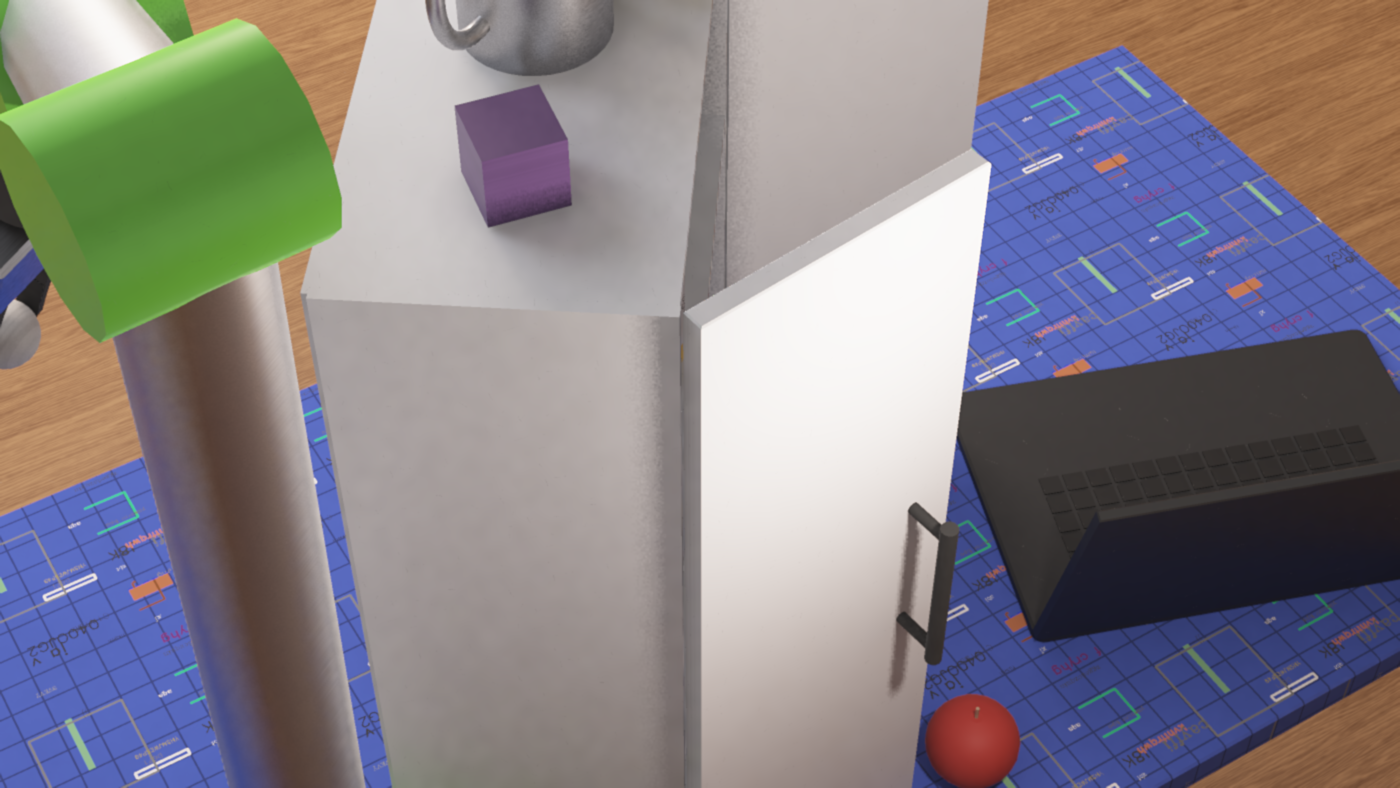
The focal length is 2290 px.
Question: distance from camera to the laptop at <1186, 448>? (in m) Round it.
Answer: 1.8 metres

Question: How far away from the viewer does the block at <513, 155> sit? (in m) Round it.
Answer: 1.1 metres

Question: Guess how far the spot at pixel <941, 767> is from the lens. (in m) Round it.
Answer: 1.6 metres

Question: Camera distance of the spot at pixel <830, 520>? (in m) Round it.
Answer: 1.3 metres

Question: Estimate the true distance between the laptop at <1186, 448> and the block at <513, 155>. (in m) Round it.
Answer: 0.9 metres

Question: The spot at pixel <1077, 41> — depth? (in m) Round it.
Answer: 3.3 metres

Question: For this photo, is the spot at pixel <1370, 261> or the spot at pixel <1095, 628> closer to the camera?
Answer: The spot at pixel <1095, 628>

Question: I'm wondering how far the spot at pixel <586, 319> is from the spot at pixel <1095, 628>. (in m) Round it.
Answer: 0.7 metres

